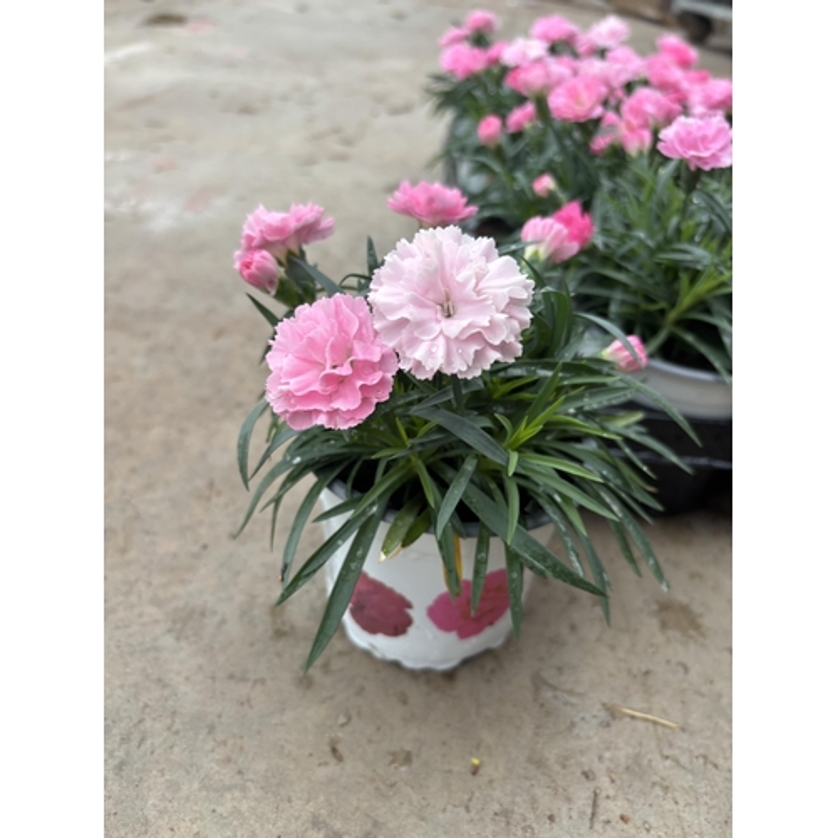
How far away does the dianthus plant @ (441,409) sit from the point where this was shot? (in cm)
51.9cm.
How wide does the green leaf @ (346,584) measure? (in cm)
1.0cm.
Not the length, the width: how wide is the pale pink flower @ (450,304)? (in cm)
6.6cm.
